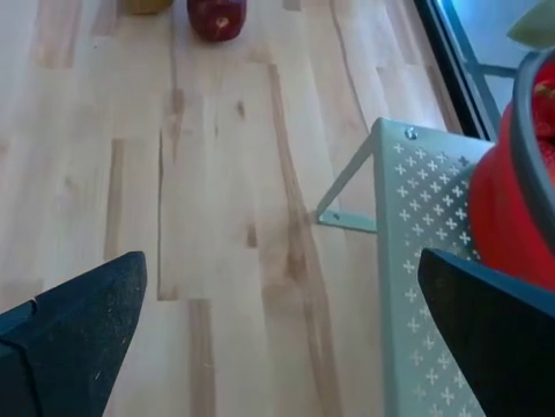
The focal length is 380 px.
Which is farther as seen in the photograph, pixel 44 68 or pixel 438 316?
pixel 44 68

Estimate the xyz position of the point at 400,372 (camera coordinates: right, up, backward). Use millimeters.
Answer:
(60, -80, -188)

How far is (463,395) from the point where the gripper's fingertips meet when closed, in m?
0.141

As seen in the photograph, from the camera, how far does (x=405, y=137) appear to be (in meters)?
0.254

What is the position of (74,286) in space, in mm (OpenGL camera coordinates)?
(-45, -17, -81)

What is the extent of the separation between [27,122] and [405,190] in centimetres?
32.9

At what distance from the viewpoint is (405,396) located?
7.22 inches

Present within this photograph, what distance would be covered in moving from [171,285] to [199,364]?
0.065 m

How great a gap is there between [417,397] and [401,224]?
0.091 meters

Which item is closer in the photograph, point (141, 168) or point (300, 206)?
point (141, 168)

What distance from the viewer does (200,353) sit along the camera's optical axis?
0.291m

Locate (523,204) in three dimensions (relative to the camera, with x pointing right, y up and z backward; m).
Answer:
(0.105, 0.002, -0.167)

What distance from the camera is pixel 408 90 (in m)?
0.473

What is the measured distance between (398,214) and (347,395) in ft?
0.550

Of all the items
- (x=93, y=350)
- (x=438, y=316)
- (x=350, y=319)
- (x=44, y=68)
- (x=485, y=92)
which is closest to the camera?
(x=93, y=350)

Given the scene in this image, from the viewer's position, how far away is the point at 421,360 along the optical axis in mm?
193

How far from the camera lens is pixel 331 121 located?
422mm

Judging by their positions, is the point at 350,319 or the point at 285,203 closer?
the point at 350,319

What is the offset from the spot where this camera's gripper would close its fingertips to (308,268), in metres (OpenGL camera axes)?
(0.023, -0.036, -0.233)

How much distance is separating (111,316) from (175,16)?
1.413 feet

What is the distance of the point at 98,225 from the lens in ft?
1.017

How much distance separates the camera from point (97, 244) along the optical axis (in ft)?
0.995

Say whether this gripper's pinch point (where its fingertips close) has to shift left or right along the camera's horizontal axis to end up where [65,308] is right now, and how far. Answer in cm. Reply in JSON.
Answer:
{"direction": "left", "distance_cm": 4.5}

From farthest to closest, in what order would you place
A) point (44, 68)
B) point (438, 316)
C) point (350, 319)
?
point (44, 68) → point (350, 319) → point (438, 316)

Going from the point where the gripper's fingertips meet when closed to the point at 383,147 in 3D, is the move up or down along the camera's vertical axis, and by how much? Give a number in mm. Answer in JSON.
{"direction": "up", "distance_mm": 57}

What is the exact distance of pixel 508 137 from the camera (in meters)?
0.180

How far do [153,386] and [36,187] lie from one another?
0.629ft
